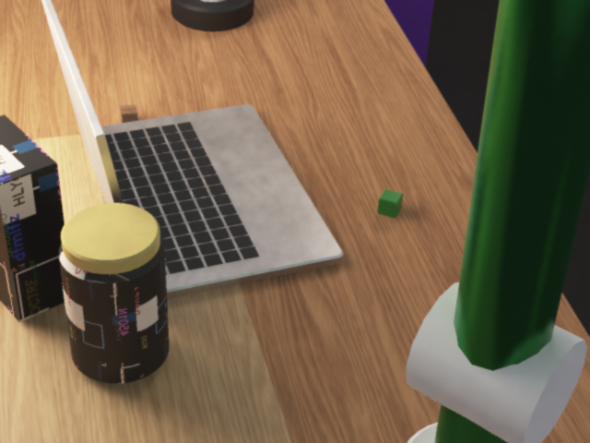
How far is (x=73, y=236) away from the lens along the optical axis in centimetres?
86.8

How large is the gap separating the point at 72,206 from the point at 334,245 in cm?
28.7

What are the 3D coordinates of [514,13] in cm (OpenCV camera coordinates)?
(11.6, -11.0, 55.8)

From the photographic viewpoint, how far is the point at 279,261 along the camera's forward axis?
105.5 cm

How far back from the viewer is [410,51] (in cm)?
144.7

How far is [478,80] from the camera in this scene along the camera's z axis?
2.867 m

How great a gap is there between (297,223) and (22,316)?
0.296 m

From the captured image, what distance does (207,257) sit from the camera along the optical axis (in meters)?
1.054

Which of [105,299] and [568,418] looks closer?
[105,299]

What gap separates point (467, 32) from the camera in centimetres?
309.1

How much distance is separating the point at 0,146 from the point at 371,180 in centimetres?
43.4

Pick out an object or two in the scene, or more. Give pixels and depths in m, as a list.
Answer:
- jar [115,293]: 0.861 m
- laptop [204,188]: 1.148 m

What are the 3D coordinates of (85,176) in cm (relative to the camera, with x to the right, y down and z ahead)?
(-23.4, -5.0, 117.9)

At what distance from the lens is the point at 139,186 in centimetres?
114.8

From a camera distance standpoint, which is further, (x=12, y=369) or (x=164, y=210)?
(x=164, y=210)

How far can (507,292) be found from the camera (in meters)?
0.665

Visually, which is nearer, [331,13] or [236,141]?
[236,141]

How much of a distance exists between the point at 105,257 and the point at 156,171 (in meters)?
0.333
